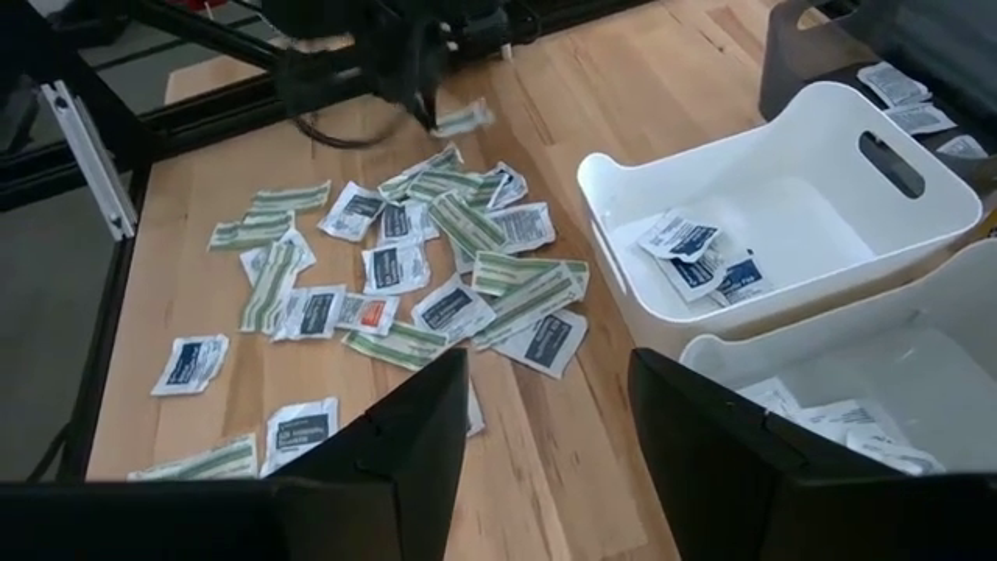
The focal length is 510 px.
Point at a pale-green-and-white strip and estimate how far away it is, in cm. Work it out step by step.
Pixel: (410, 345)
Edge pixels: (389, 361), (401, 323)
Size in pixels = √((401 − 389)² + (361 − 323)²) = 40 px
Real size ≈ 3.0 cm
Depth = focal length × real size / size in pixels = 510 × 3.0 / 40 = 38.2 cm
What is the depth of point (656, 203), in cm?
38.2
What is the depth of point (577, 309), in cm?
36.4
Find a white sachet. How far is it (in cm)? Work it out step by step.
Pixel: (302, 423)
Edge pixels: (266, 446), (337, 404)
Size in pixels = √((337 − 266)² + (446 − 404)²) = 82 px
Real size ≈ 5.4 cm
Depth = focal length × real size / size in pixels = 510 × 5.4 / 82 = 33.6 cm
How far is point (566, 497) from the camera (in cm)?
29.6
